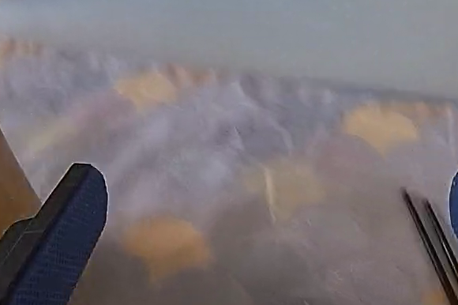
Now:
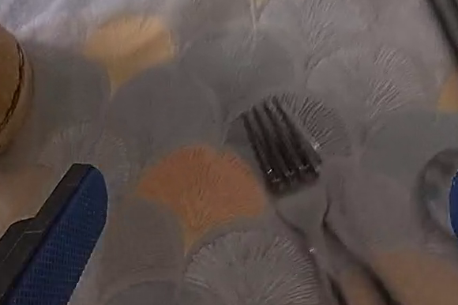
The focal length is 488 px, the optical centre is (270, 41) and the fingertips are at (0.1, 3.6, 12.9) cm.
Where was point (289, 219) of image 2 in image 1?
out of view
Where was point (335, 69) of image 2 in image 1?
[344, 277]
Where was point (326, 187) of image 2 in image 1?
out of view
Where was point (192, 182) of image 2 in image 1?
out of view
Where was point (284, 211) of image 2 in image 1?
out of view
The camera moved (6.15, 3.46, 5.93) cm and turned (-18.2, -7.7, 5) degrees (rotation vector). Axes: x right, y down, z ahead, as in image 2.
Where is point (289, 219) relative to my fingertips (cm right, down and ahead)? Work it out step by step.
Same point in image 1: out of view, so can't triangulate
Depth by eye ≈ 19.9 cm
Right of the camera ≈ 0.8 cm
Down from the camera ≈ 7.6 cm
Offset = (right, down, depth) - fingertips = (0.8, 7.6, 19.9) - (0.1, 3.6, 12.9) = (0.7, 4.0, 7.0) cm
If I closed now, would that point be between the fingertips? no
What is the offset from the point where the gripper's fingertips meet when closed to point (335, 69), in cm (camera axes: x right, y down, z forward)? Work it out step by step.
Same point in image 1: (344, 277)
Lens distortion: too large to triangulate
Depth by eye ≈ 23.6 cm
Right of the camera = (x - centre x) × depth / focal length = (335 - 270) × 23.6 / 488 = 3.1 cm
Down from the camera = (y - centre y) × depth / focal length = (69 - 41) × 23.6 / 488 = 1.4 cm
Offset = (right, down, depth) - fingertips = (3.1, 1.4, 23.6) - (0.1, 3.6, 12.9) = (3.0, -2.2, 10.7) cm
If I closed now, would that point be between the fingertips? no
